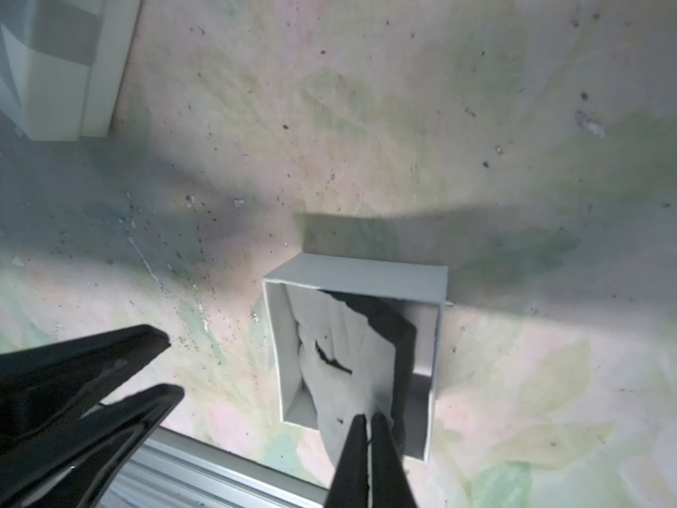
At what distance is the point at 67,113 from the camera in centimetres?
14.5

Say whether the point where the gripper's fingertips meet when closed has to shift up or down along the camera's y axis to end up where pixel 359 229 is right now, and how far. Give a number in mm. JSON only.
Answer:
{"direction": "up", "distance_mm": 64}

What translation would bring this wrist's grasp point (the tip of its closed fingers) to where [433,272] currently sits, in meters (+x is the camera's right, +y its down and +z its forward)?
(0.032, -0.046, 0.025)

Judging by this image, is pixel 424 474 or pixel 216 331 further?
pixel 216 331

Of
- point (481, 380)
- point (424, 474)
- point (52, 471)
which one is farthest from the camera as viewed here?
point (424, 474)

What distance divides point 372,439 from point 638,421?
0.122 meters

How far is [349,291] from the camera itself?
10.9 cm

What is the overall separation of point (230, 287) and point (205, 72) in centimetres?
10.1

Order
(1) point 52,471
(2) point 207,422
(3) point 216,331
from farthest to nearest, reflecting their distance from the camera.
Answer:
(2) point 207,422 > (3) point 216,331 > (1) point 52,471

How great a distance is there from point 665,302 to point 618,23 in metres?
0.090

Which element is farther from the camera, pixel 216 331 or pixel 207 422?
pixel 207 422

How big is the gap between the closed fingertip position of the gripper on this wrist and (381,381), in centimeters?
1.6

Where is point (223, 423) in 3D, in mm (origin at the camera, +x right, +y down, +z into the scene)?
(-83, 117, 215)

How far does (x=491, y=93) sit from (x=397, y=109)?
0.109ft

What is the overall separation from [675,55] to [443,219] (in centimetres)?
8.0

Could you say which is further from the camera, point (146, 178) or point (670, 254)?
point (146, 178)

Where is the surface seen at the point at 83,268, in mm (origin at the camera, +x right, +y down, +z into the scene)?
(-179, 10, 218)

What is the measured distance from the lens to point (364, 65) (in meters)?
0.112

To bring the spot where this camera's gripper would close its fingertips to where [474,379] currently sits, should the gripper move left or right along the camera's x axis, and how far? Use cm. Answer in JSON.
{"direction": "right", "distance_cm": 5.7}

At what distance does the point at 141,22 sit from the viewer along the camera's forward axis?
14.4 cm

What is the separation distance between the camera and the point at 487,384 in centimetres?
12.8

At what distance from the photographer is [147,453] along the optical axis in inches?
10.63

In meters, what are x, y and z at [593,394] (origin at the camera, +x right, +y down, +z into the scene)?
(0.110, 0.056, 0.112)

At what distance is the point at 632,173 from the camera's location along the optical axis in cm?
8.9

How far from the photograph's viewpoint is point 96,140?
0.578 feet

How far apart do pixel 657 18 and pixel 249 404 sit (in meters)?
0.251

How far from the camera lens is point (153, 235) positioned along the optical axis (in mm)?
182
